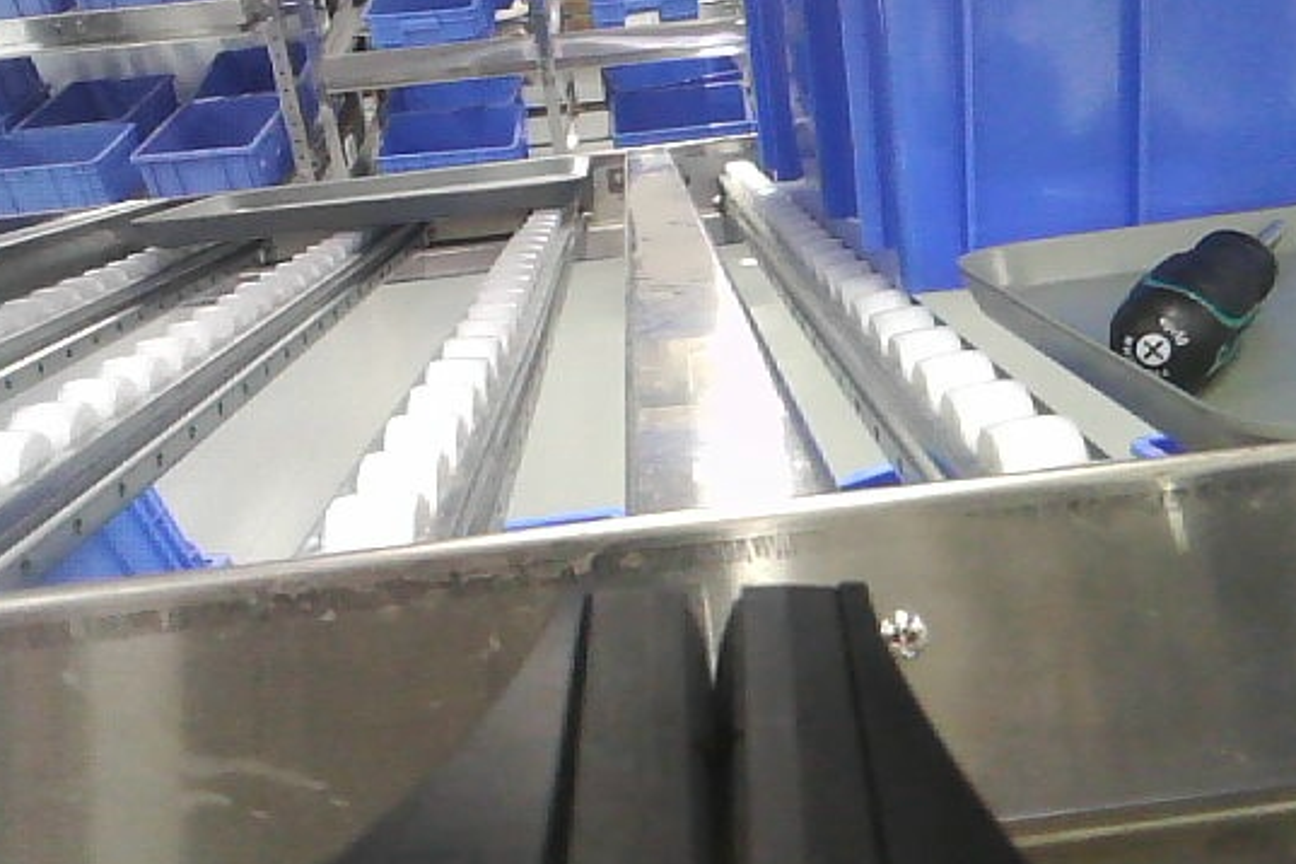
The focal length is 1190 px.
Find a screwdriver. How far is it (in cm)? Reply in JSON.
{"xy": [1181, 322], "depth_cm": 29.2}
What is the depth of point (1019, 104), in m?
0.44
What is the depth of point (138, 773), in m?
0.20
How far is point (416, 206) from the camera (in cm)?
89.6
